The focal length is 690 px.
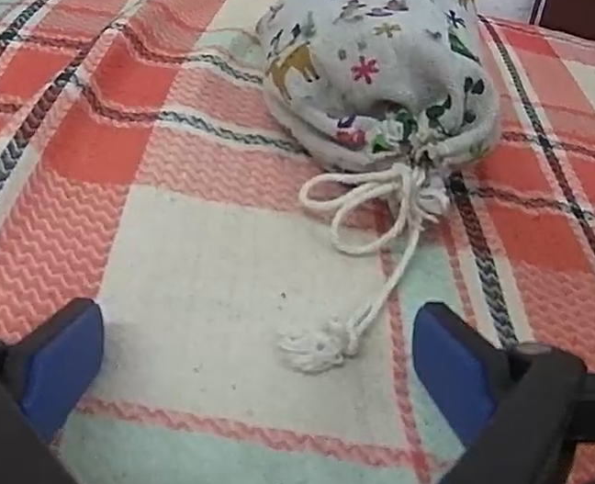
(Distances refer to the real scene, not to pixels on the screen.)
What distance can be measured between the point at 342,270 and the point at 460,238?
47 millimetres

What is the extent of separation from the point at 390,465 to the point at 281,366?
35 mm

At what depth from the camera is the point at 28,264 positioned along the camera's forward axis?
0.168m

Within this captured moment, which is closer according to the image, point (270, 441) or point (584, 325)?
point (270, 441)

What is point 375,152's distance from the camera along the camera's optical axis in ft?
0.654

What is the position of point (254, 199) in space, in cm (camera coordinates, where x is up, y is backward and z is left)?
(1.3, -20.8, 1.3)

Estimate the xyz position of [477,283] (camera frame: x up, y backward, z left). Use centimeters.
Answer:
(-1.3, -19.8, -5.3)

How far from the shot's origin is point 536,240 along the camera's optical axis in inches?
8.72

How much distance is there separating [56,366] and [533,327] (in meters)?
0.133

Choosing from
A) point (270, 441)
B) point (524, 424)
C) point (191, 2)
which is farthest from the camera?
point (191, 2)

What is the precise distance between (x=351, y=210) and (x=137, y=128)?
8.2 cm

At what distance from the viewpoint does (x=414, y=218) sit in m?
0.199

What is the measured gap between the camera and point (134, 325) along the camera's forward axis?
0.161 metres

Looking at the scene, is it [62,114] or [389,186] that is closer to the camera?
[389,186]

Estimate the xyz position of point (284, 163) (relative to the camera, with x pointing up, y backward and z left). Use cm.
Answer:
(2.6, -22.7, 0.4)

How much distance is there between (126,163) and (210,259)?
0.050m

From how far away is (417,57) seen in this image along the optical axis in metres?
0.199

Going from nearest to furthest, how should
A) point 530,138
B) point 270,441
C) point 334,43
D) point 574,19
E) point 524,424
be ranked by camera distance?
point 524,424 < point 270,441 < point 334,43 < point 530,138 < point 574,19

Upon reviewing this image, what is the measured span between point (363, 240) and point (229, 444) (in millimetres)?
82

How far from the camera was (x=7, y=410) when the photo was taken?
0.256 feet

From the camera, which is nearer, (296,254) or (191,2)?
(296,254)

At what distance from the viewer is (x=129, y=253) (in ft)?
0.589

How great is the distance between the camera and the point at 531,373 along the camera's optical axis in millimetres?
93
